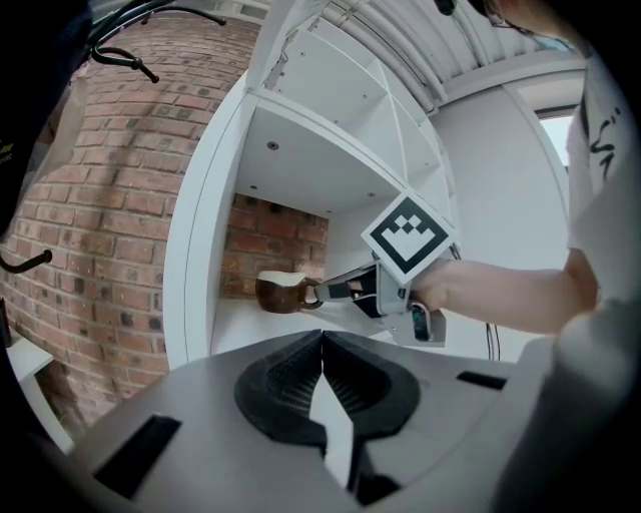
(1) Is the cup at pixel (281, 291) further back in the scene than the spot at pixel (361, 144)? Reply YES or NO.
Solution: YES
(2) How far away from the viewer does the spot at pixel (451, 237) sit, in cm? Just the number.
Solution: 10.0
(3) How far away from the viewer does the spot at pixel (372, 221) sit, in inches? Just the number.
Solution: 11.6
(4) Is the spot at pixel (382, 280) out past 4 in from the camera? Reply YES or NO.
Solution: YES
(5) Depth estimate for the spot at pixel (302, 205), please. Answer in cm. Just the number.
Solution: 35.0
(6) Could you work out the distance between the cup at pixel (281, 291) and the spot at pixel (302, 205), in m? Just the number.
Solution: 0.210
